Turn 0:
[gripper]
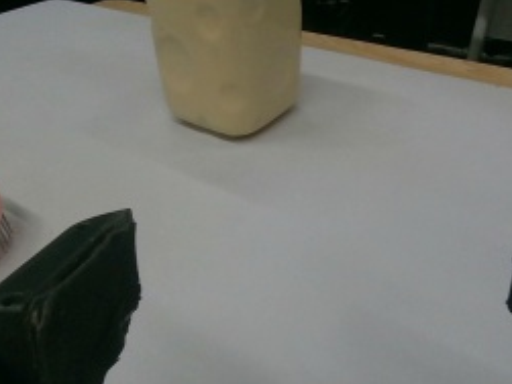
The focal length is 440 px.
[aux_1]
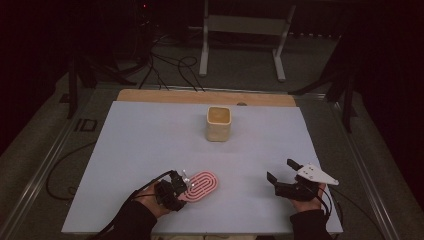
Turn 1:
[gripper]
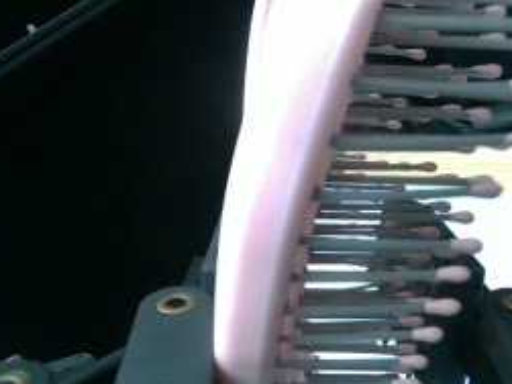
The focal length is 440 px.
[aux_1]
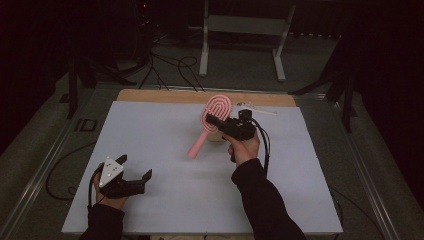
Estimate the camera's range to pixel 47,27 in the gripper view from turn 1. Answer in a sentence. From the lens, pixel 47,27 in the gripper view from turn 1 is about 98.6 cm away.
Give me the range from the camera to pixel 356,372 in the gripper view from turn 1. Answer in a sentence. Relative to the camera, pixel 356,372 in the gripper view from turn 1 sits at a depth of 7.4 cm.
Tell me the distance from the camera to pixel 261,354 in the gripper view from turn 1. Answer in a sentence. The depth at pixel 261,354 in the gripper view from turn 1 is 6.2 cm.
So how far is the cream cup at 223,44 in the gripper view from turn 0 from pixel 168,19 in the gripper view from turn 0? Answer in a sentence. A string stretched from the cream cup at 223,44 in the gripper view from turn 0 to pixel 168,19 in the gripper view from turn 0 would measure 4.3 cm.
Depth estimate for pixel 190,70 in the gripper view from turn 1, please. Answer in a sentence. Pixel 190,70 in the gripper view from turn 1 has a depth from the camera of 117.6 cm.
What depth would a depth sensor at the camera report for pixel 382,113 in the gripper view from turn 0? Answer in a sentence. The photo places pixel 382,113 in the gripper view from turn 0 at a depth of 33.6 cm.
